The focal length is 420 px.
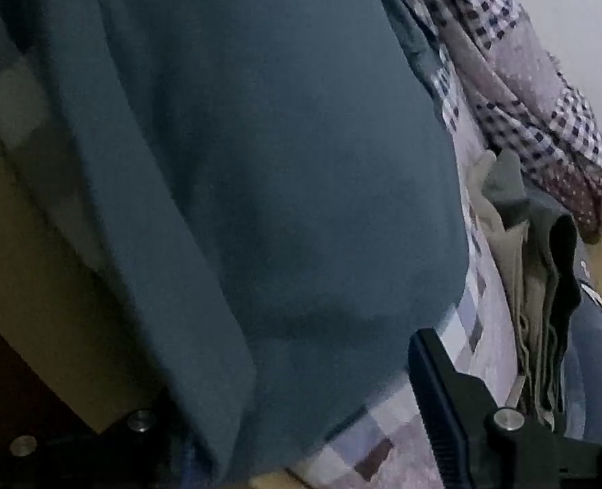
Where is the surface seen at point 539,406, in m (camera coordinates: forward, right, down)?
(0.354, 0.239, 0.168)

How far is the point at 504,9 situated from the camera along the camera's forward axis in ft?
2.68

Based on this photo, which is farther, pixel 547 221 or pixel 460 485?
pixel 547 221

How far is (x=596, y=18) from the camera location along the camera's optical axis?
3.412 feet

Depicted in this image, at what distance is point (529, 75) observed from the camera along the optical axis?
86.9cm

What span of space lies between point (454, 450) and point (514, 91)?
3.446 ft

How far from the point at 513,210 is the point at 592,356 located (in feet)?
1.05

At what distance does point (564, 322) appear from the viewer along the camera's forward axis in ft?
1.08

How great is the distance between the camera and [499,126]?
3.204ft

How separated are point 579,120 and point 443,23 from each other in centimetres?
46.3

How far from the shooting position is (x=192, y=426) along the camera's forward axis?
84 millimetres

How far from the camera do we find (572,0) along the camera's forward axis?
1041 mm

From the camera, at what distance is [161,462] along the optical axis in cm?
7.2

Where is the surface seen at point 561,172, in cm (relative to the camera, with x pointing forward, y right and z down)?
(97.3, 70.5, -19.3)

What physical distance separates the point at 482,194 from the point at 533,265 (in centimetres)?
11.9

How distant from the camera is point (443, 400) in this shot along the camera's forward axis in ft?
0.29

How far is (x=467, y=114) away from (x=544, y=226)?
62.6 cm

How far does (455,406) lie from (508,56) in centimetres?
103.2

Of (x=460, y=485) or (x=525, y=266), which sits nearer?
(x=460, y=485)

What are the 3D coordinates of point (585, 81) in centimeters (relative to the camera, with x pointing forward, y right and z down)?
(118.4, 102.4, -58.9)
